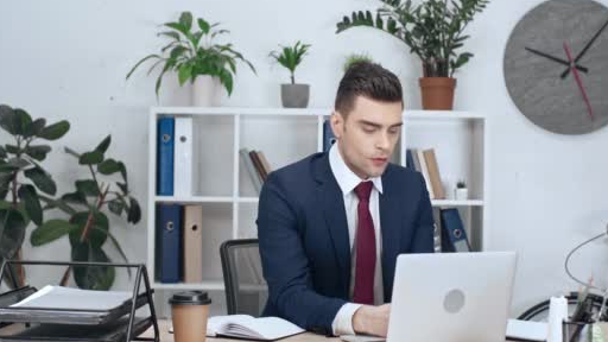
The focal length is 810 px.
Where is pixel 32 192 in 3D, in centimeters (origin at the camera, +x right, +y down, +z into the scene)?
(-110, 9, 329)

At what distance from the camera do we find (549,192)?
3.78m

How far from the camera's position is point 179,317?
5.58 feet

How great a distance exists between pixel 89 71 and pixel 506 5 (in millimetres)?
1948

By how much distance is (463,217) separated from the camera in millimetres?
3671

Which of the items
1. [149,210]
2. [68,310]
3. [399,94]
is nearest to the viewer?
[68,310]

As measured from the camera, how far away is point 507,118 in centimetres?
376

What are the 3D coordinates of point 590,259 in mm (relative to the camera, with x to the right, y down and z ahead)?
(1342, 414, 3768)

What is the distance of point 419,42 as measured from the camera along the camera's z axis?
361cm

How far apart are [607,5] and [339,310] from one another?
2.59 m

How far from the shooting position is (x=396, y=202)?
2.36 meters

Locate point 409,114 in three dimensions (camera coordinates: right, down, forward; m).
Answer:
(0.45, -0.24, 3.46)

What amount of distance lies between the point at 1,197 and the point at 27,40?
31.6 inches

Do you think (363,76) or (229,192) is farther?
(229,192)

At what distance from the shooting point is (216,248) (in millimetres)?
3698

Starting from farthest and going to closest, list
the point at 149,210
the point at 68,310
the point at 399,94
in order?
the point at 149,210 > the point at 399,94 > the point at 68,310

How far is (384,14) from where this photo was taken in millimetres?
3637

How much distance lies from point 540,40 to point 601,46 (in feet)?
0.95

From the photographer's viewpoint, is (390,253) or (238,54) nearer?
(390,253)

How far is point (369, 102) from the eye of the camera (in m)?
2.23

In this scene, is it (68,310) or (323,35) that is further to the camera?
(323,35)

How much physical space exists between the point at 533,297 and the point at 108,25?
7.64 feet

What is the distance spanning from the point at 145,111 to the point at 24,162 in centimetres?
67
